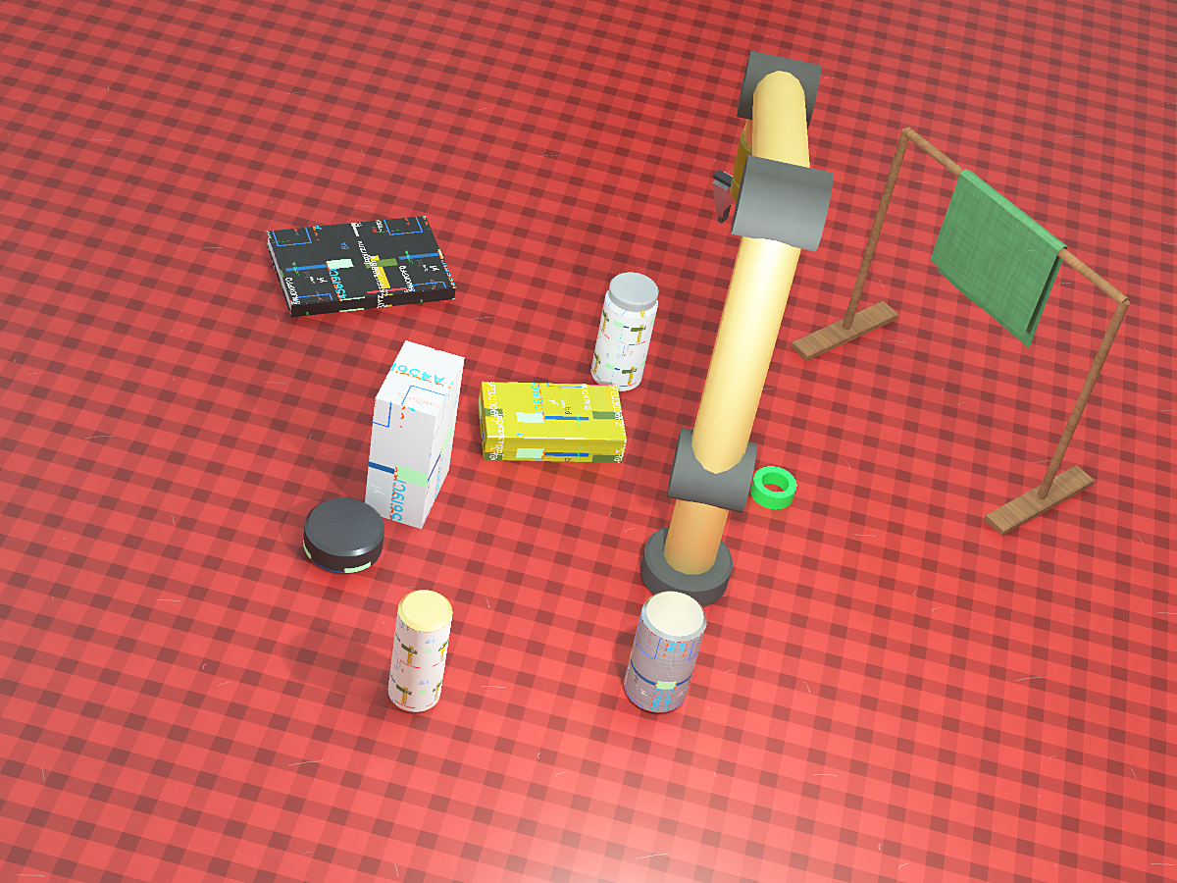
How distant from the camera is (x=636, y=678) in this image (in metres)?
2.11

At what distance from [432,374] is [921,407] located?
664 millimetres

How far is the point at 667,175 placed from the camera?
279.1 cm

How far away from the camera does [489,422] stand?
2350 mm

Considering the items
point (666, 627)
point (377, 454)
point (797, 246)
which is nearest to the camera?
point (797, 246)

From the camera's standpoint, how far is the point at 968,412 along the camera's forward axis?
99.90 inches

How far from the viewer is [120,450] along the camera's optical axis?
7.512 feet

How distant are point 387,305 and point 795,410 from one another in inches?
20.03

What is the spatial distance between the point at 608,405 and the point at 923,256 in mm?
581

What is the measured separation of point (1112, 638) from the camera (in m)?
2.30

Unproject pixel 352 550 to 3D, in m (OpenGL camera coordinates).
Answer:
(-0.248, -0.115, -2.188)

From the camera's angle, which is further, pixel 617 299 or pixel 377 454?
pixel 617 299

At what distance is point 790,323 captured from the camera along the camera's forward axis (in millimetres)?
2609

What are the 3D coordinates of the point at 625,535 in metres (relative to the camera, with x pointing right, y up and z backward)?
(0.041, -0.104, -2.309)

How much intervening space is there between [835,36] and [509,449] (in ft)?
3.48

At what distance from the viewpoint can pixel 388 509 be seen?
226.4cm

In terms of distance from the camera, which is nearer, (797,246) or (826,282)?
(797,246)
